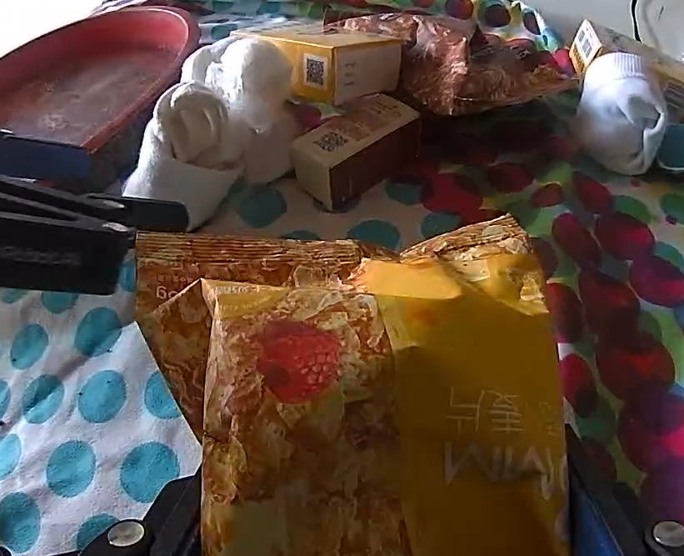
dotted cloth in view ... Y
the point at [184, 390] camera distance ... 10 cm
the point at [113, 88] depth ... 38 cm
